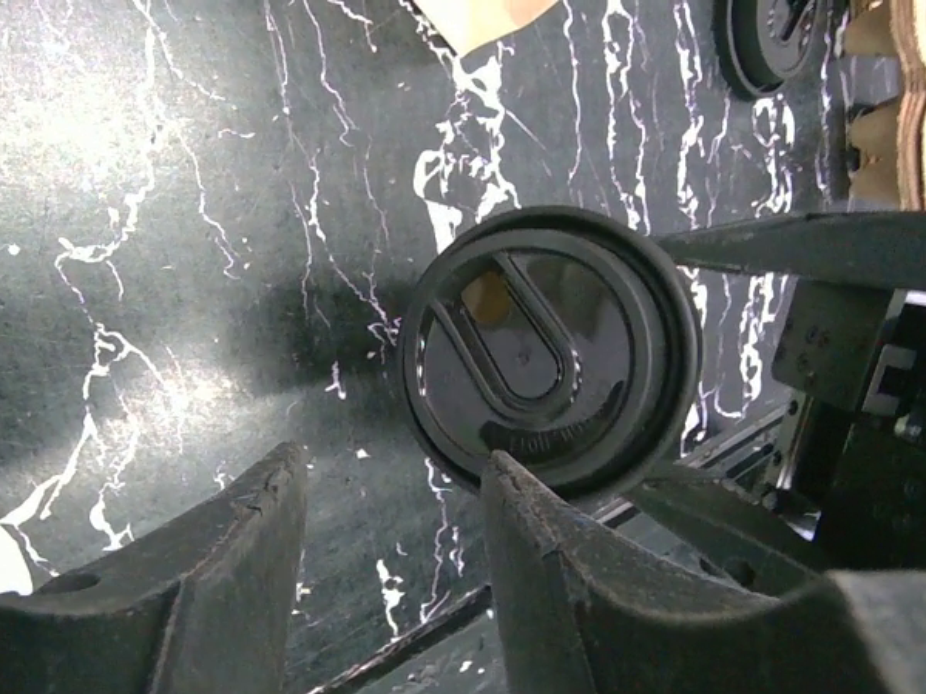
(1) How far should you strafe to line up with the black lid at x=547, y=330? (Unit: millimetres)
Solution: right: 41 millimetres
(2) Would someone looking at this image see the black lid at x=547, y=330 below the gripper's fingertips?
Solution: no
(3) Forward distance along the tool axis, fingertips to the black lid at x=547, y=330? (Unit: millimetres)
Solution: approximately 40 millimetres
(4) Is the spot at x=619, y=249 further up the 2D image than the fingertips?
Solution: yes
